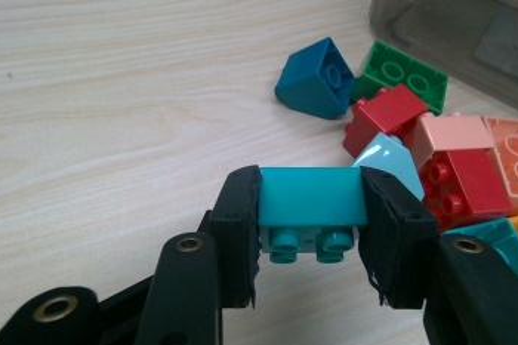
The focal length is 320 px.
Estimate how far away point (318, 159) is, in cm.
17.7
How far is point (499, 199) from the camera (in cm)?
13.6
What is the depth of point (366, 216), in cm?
9.5
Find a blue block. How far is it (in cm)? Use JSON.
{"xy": [315, 82], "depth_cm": 16.9}
